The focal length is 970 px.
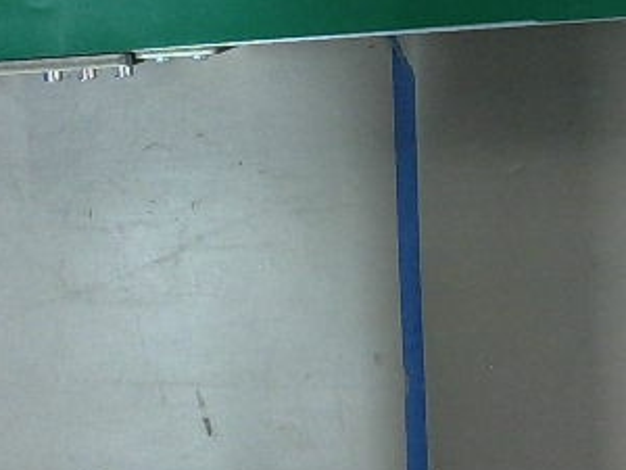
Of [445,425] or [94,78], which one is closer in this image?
[94,78]

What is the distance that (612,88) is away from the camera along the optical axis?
43.7cm

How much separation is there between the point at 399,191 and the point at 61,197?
160mm

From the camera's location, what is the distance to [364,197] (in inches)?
17.90

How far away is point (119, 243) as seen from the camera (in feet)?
1.53

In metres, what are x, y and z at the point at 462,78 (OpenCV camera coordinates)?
(0.069, -0.072, 0.439)

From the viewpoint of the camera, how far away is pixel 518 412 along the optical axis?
0.48m

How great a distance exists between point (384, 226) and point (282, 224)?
1.90 inches

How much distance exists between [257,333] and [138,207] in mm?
83

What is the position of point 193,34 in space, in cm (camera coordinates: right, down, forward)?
(-4.6, -7.7, 36.8)

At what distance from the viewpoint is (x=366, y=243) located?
0.46 metres

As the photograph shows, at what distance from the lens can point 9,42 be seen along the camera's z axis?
37.3 cm

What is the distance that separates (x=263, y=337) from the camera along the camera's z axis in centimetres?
47.3

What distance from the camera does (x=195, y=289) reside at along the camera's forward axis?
1.539ft

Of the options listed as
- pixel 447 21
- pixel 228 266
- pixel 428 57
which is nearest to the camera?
pixel 447 21

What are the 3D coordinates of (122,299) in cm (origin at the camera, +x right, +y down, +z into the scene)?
(-9.2, 3.1, 47.2)

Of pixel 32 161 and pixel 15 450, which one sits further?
pixel 15 450

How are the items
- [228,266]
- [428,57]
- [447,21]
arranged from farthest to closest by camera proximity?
1. [228,266]
2. [428,57]
3. [447,21]

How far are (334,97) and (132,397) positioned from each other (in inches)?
7.00

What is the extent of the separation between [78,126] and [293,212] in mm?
108

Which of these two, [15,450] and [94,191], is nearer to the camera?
[94,191]

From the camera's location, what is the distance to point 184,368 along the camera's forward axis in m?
0.48

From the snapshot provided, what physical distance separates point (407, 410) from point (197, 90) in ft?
0.61
